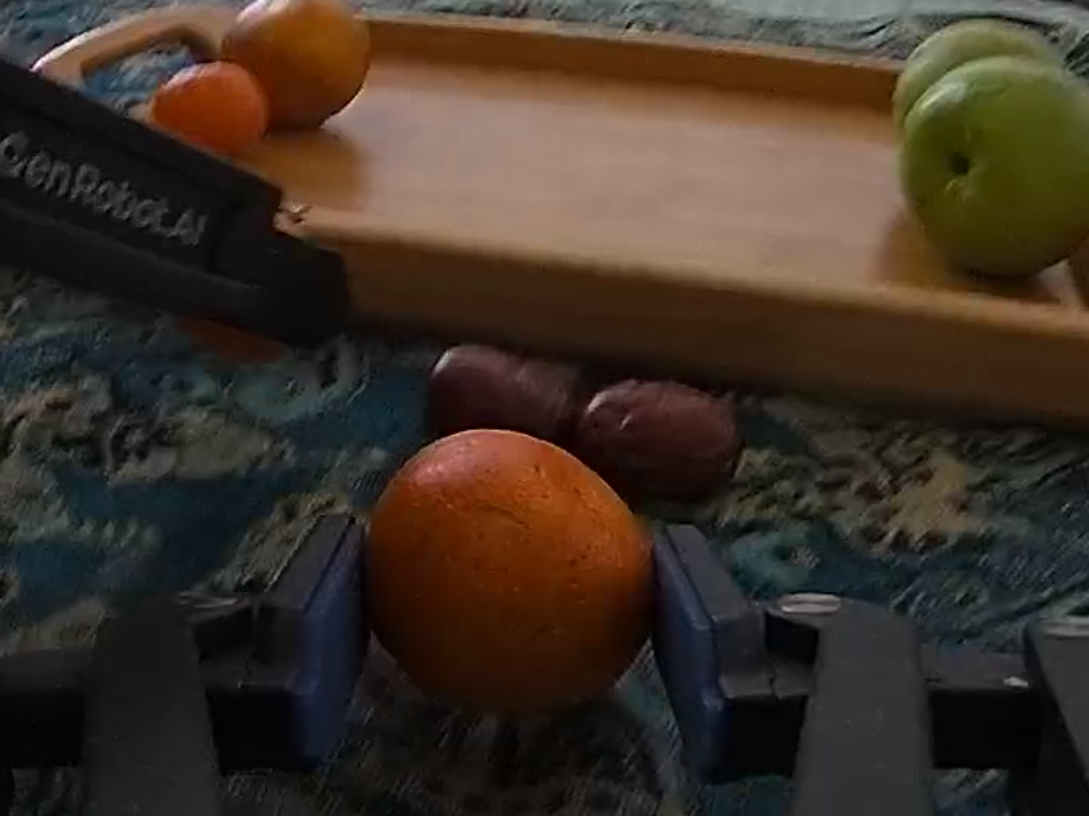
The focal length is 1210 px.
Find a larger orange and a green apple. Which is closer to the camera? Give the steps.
Larger orange: at (503, 560), depth ~ 11.8 cm
Green apple: at (1004, 147), depth ~ 27.6 cm
Depths: 11.8 < 27.6
Closer: larger orange
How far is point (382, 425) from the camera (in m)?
0.237
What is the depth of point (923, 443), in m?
0.235
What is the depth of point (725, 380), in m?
0.259
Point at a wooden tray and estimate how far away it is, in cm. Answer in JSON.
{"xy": [646, 205], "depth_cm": 34.2}
